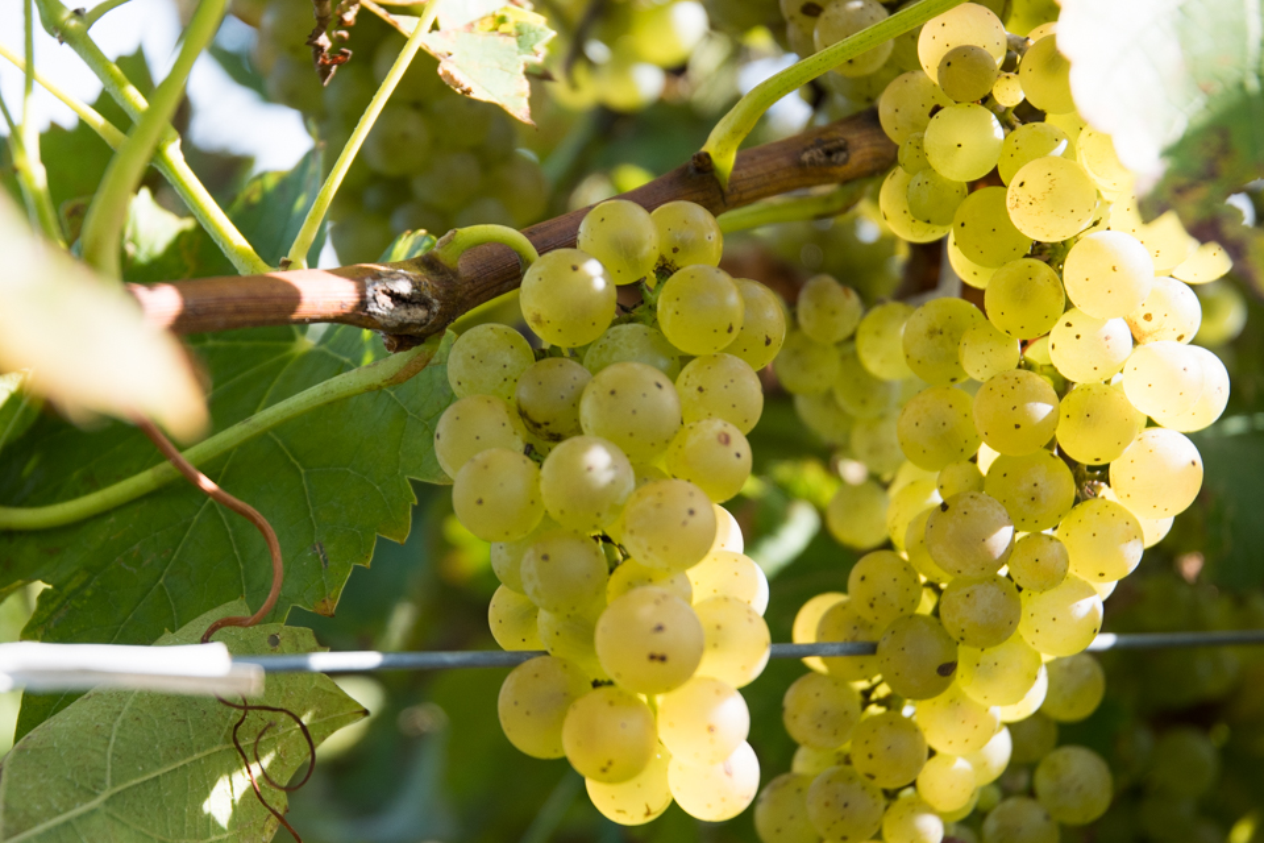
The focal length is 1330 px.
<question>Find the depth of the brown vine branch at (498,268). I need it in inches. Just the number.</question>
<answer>9.8</answer>
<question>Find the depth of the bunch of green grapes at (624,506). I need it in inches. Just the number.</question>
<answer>8.4</answer>
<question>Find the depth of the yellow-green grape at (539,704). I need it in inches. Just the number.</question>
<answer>8.4</answer>
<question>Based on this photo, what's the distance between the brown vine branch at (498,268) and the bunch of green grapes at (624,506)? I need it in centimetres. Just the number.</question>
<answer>6.1</answer>
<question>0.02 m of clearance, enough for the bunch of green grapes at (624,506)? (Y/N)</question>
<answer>N</answer>
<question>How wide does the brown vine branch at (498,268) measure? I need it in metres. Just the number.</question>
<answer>0.008</answer>
